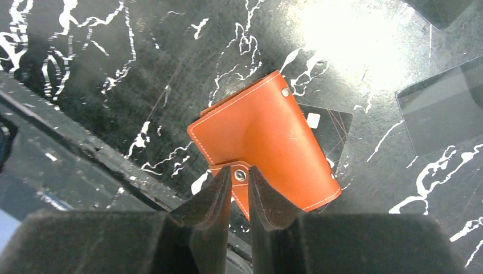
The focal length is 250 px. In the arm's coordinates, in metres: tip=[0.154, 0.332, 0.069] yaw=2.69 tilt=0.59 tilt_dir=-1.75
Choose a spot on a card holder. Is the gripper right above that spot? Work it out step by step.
Card holder: at (250, 131)
Going straight down, the gripper lands at: (248, 148)
Gap right in the picture ≈ 0.001 m
Gap up in the picture ≈ 0.013 m
Picture right, in the arm's axes = (cos(yaw), sin(yaw)) = (cos(2.69), sin(2.69)) = (-0.900, 0.436)
Picture up, in the arm's axes = (-sin(yaw), cos(yaw)) = (-0.436, -0.900)
Move = gap right * picture right + gap up * picture up = 0.001 * (-0.900, 0.436) + 0.013 * (-0.436, -0.900) = (-0.007, -0.011) m
New position = tip + move = (0.154, 0.332) + (-0.007, -0.011) = (0.147, 0.321) m
Distance to move = sqrt((-0.007)^2 + (-0.011)^2) = 0.013 m
Lined up (within 0.02 m)? 0.013 < 0.02, so yes
